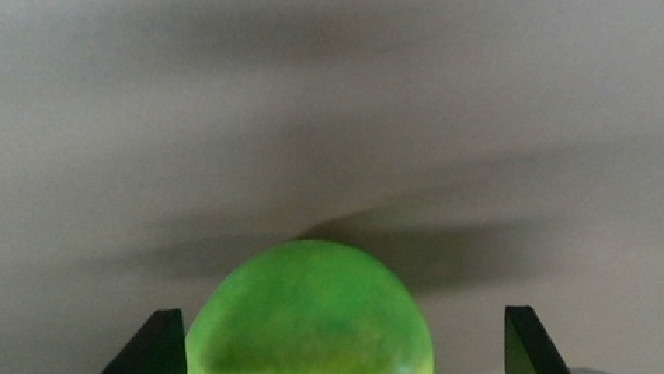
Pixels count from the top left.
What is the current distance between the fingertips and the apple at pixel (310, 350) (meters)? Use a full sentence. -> The straight-line distance between the gripper tips and the apple at pixel (310, 350) is 0.014 meters.
